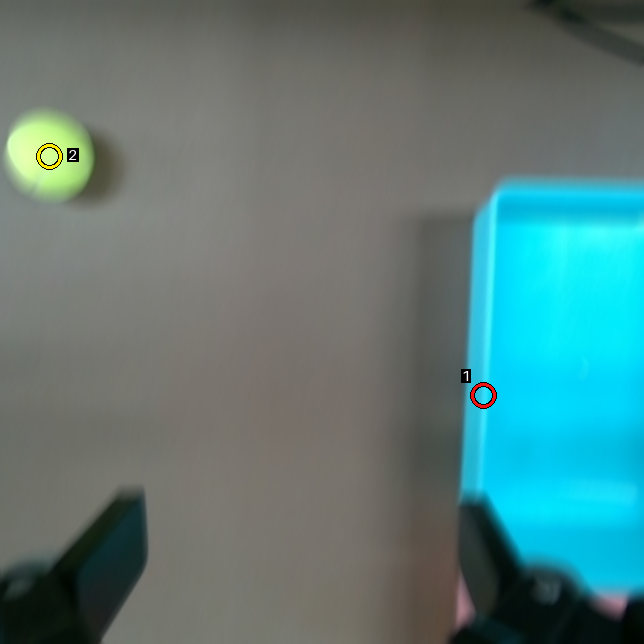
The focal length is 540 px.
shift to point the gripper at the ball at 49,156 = left by 23.3 centimeters / up by 15.9 centimeters
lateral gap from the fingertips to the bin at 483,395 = right by 12.1 centimeters
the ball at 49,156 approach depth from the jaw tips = 30.6 centimeters
